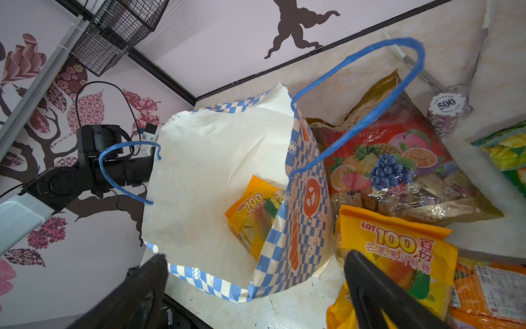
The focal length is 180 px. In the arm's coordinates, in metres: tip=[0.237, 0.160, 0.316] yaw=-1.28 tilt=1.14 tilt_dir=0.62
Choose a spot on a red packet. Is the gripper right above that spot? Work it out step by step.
Red packet: at (399, 159)
Spot straight below the gripper: (359, 273)
Error right in the picture ≈ 0.106 m
Error up in the picture ≈ 0.138 m
Picture right, in the arm's axes = (cos(yaw), sin(yaw)) = (cos(-1.28), sin(-1.28)) = (0.287, -0.958)
Picture up, in the arm's axes = (-sin(yaw), cos(yaw)) = (0.958, 0.287)
Move = error right * picture right + error up * picture up = 0.106 * (0.287, -0.958) + 0.138 * (0.958, 0.287) = (0.163, -0.062) m
Goal = tip + move = (0.237, 0.160) + (0.163, -0.062) = (0.400, 0.098) m
Length of the move = sqrt(0.163^2 + (-0.062)^2) = 0.174 m
Lined up (within 0.02 m)? 0.174 >= 0.02, so no
